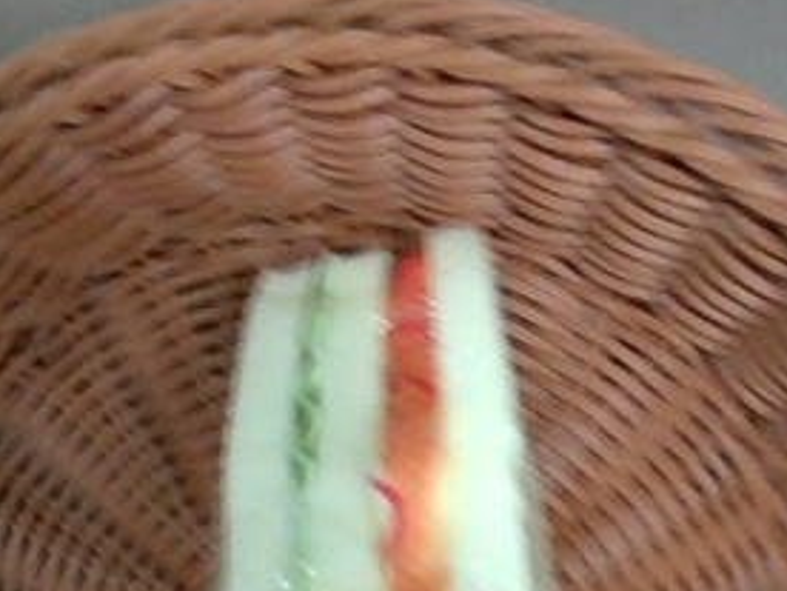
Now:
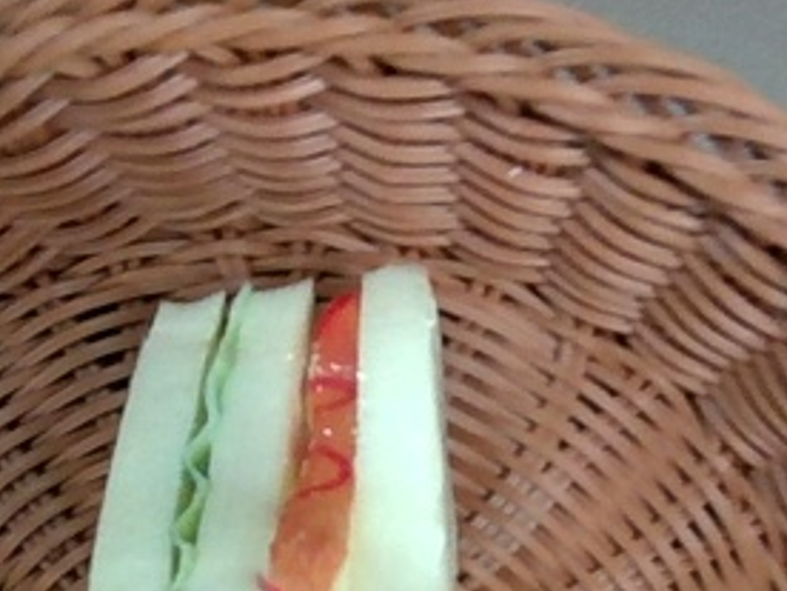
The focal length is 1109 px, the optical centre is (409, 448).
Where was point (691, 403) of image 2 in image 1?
[706, 361]
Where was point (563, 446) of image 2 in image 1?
[596, 400]
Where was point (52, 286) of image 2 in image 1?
[156, 266]
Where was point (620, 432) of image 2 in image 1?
[645, 387]
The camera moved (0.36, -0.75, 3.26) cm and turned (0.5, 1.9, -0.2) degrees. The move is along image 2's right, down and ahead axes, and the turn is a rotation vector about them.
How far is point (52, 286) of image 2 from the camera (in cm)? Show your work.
In image 1: (156, 266)
Lens distortion: small
Without the rotation = (156, 266) rotated by (-0.5, -1.9, 0.2) degrees = (118, 274)
Disparity in x = 118 - 52 = 66 px
Pixels from centre = 118 - 409 = -291 px
Depth = (focal length * move right - pixels from centre * move ahead) / disparity = (1109 * 0.36 - (-291) * 3.26) / 66 = (399.24 - (-948.66)) / 66 = 1347.9 / 66 = 20.4 cm
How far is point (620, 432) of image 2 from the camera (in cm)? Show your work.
In image 1: (645, 387)
Lens distortion: small
Without the rotation = (645, 387) rotated by (-0.5, -1.9, 0.2) degrees = (607, 398)
Disparity in y = 398 - 432 = -34 px
Pixels from centre = 398 - 448 = -50 px
Depth = (focal length * move down - pixels from centre * move ahead) / disparity = (1109 * (-0.75) - (-50) * 3.26) / (-34) = (-831.75 - (-163)) / (-34) = -668.75 / (-34) = 19.7 cm
